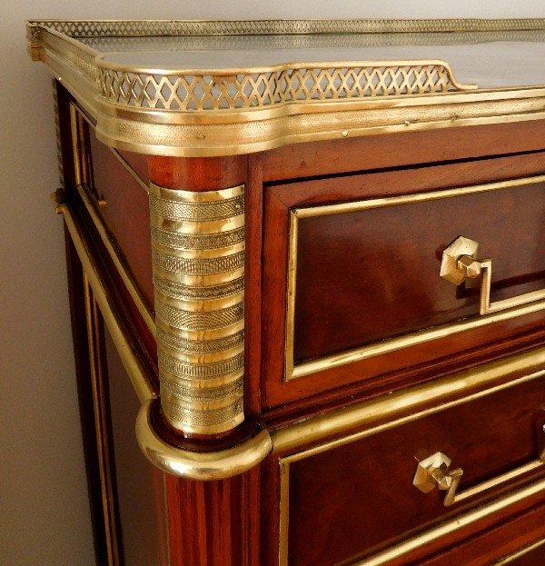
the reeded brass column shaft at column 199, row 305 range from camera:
53 cm
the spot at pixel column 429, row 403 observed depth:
65 cm
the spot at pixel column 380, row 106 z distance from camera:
53 cm
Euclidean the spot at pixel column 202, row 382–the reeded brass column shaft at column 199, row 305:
5 cm
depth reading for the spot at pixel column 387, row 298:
61 cm
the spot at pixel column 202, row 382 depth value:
55 cm
